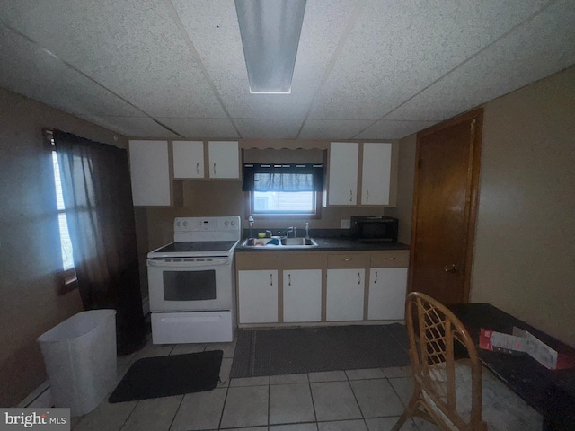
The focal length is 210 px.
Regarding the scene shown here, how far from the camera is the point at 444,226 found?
6.37 ft

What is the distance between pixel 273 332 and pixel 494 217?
2.27 metres

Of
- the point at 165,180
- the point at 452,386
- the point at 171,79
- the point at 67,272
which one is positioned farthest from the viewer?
the point at 165,180

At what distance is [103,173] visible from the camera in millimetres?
1989

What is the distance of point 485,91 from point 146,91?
7.27ft

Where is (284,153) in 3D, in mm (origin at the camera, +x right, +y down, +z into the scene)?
(-43, -839, 2912)

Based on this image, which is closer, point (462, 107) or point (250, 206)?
point (462, 107)

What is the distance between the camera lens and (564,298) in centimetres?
114

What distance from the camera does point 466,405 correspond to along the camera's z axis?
1065 millimetres

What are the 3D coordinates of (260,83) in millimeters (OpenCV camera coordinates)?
(-164, -814, 1321)

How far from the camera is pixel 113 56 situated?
1052 millimetres

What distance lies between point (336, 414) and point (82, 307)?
7.62 ft

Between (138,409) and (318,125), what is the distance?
9.00 feet

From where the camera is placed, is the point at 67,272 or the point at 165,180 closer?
the point at 67,272

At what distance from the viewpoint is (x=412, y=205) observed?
2389 mm

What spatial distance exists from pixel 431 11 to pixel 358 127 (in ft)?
4.57

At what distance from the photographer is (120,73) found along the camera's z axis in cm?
120

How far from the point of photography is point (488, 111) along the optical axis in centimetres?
154

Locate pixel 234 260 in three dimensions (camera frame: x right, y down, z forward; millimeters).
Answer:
(-601, 510, 2400)

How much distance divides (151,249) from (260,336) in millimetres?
1864

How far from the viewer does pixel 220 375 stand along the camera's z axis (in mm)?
1846

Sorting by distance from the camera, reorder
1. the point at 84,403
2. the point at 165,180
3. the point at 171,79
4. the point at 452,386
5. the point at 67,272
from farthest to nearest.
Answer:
the point at 165,180 → the point at 67,272 → the point at 84,403 → the point at 171,79 → the point at 452,386

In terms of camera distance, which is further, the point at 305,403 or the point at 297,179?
the point at 297,179
